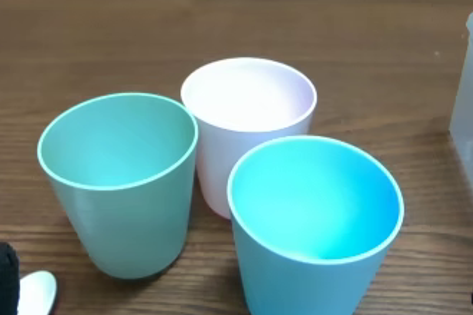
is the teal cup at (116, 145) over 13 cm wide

No

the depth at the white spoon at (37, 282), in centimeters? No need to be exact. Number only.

25

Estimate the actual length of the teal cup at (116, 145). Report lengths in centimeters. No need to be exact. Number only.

10

